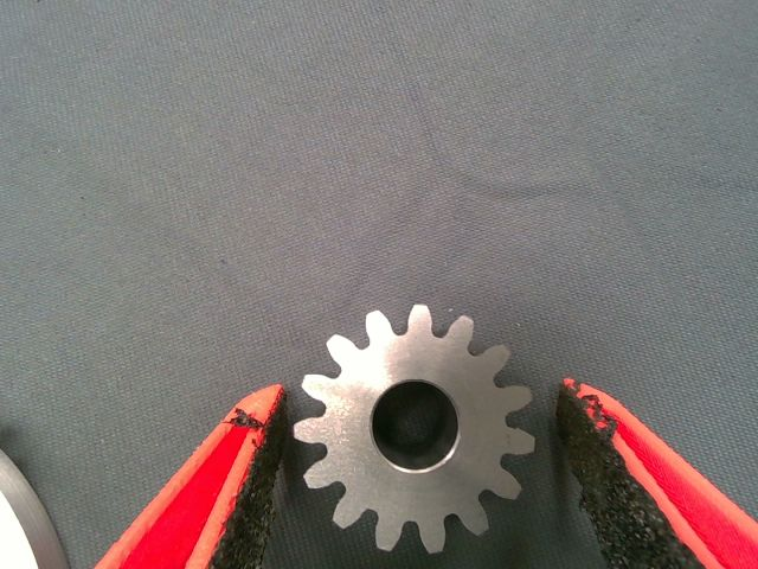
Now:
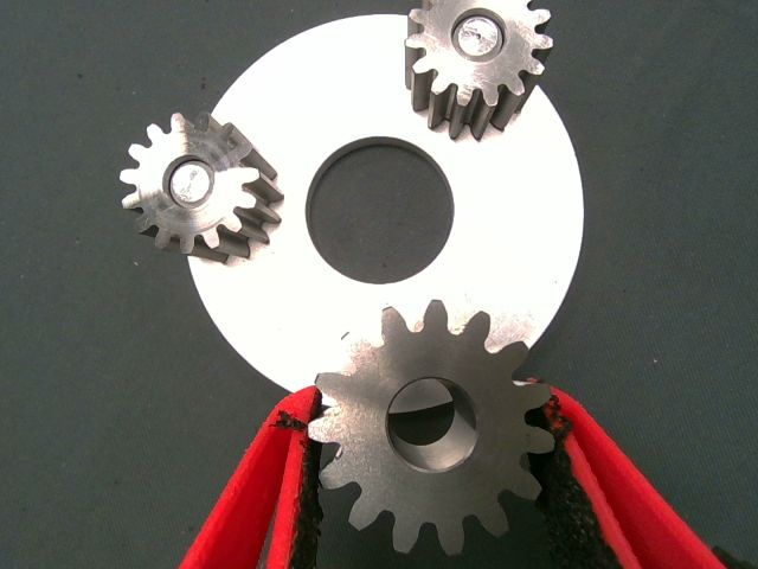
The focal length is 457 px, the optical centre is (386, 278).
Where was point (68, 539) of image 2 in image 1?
out of view
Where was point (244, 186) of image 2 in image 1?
out of view
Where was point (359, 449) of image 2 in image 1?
moved
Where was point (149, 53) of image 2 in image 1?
out of view
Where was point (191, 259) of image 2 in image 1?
out of view
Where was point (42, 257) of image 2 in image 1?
out of view
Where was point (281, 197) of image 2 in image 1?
out of view
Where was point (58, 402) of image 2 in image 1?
out of view
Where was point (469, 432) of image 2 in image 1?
on the gripper
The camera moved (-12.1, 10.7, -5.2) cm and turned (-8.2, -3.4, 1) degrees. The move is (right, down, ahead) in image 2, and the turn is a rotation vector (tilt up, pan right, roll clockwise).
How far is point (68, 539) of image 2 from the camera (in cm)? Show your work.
In image 1: out of view, so can't triangulate
Estimated depth: about 16.6 cm
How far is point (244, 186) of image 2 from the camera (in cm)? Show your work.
In image 1: out of view, so can't triangulate
Estimated depth: about 13.6 cm
